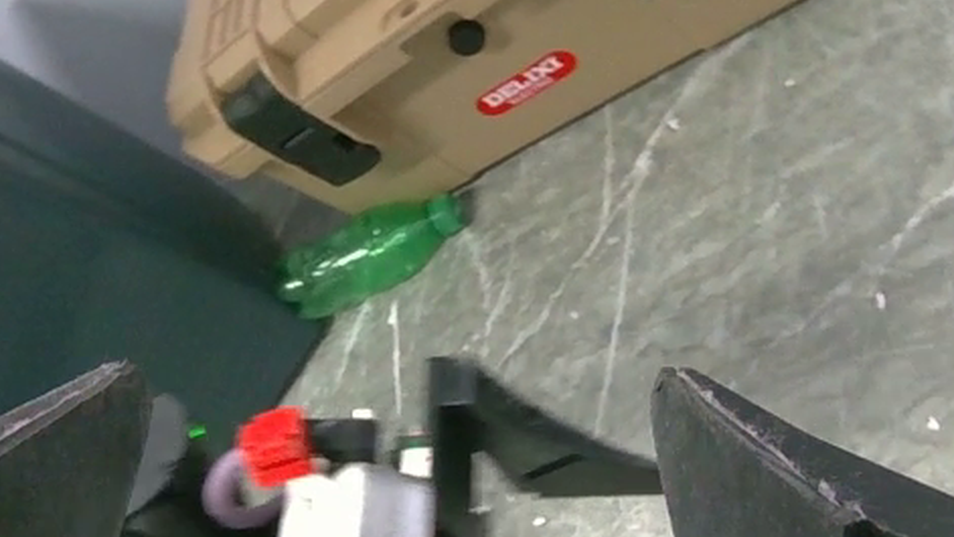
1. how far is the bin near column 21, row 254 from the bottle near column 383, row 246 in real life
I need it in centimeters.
25.5 cm or so.
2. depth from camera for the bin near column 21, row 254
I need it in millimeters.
578 mm.
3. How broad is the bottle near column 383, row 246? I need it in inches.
Just about 2.4 in.
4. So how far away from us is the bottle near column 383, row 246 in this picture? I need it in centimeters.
It's roughly 67.9 cm from the lens.
